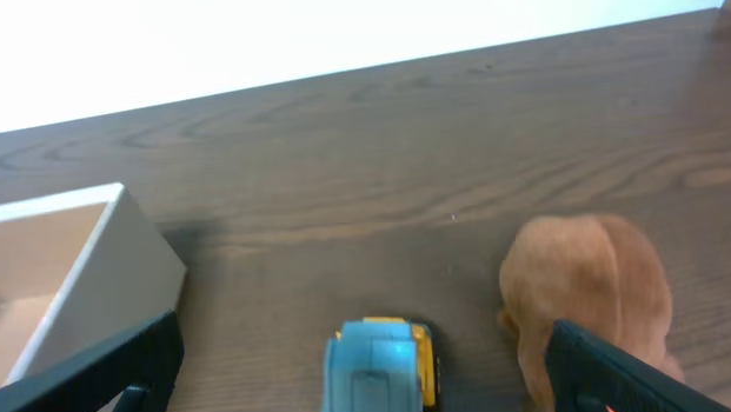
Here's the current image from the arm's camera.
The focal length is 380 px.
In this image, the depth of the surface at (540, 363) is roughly 0.193 meters.
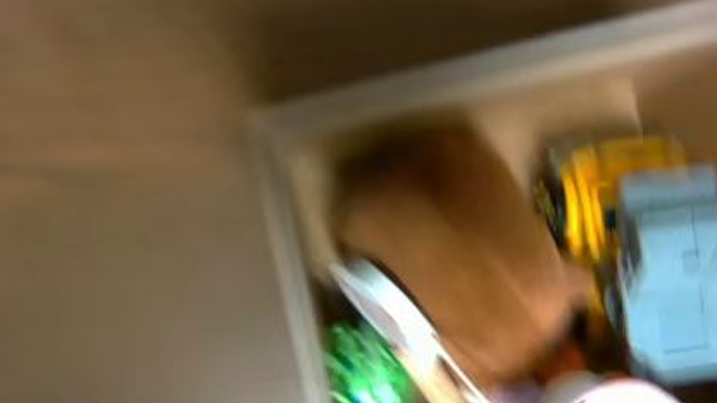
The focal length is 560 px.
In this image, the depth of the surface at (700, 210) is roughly 0.214 meters.
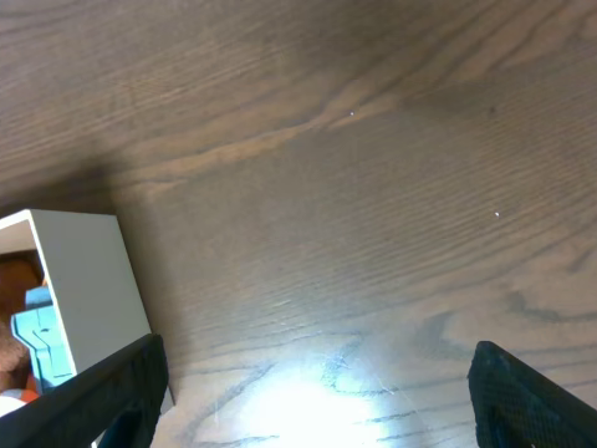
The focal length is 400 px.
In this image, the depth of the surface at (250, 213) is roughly 0.366 meters.
